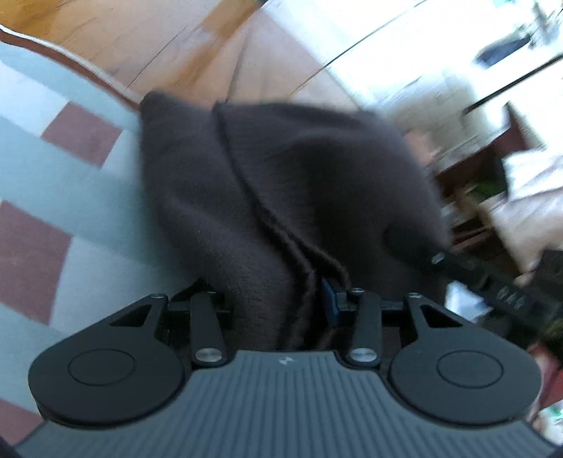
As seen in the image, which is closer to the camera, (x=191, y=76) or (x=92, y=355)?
(x=92, y=355)

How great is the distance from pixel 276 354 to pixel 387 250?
12.3cm

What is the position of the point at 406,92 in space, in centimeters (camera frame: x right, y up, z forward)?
(72.2, 81.1, 128.6)

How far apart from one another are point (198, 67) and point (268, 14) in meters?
0.96

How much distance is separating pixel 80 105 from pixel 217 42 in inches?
14.77

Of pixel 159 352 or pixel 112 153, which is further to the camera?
pixel 112 153

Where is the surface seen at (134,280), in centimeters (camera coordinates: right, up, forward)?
(-11.4, -3.9, 17.5)

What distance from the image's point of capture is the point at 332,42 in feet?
3.50

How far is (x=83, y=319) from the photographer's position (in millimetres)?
132

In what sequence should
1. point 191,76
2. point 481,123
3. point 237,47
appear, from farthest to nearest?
1. point 481,123
2. point 237,47
3. point 191,76

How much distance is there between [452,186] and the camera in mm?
1263

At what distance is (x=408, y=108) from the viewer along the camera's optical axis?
137.8 centimetres

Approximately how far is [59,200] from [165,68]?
0.827 feet

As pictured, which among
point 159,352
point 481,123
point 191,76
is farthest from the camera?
point 481,123

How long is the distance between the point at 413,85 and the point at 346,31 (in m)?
0.53

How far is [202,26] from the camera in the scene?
42.3cm

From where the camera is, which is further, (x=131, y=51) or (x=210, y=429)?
(x=131, y=51)

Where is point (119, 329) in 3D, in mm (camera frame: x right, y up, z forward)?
(-52, -31, 67)

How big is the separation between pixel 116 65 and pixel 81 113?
0.347 ft

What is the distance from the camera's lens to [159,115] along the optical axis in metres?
0.20

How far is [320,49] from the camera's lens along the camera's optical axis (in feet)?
3.61

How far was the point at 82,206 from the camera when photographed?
0.16 m

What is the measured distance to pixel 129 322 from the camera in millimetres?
79
